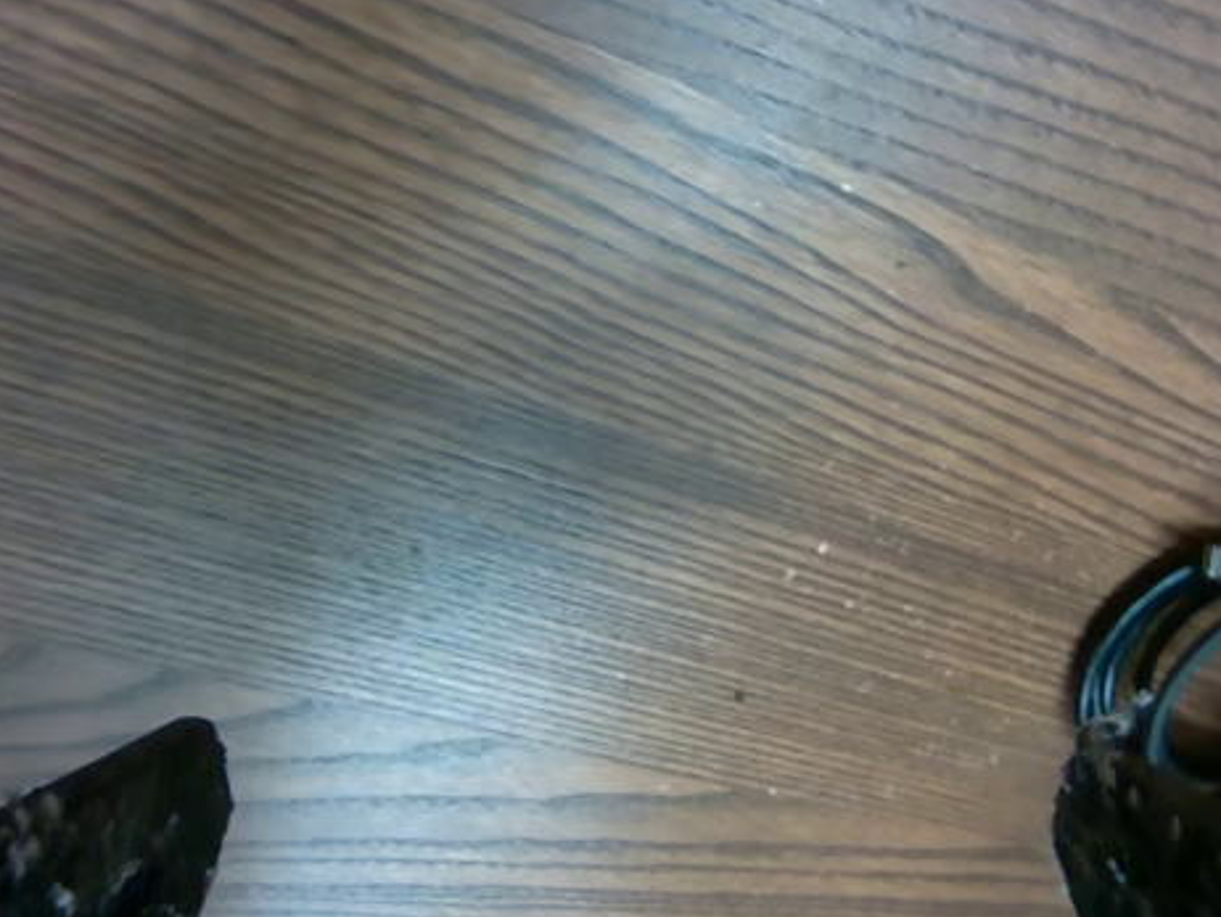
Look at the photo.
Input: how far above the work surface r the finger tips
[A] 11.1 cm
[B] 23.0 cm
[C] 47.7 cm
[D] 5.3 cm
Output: A
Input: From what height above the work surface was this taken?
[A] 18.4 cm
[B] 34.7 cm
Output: A
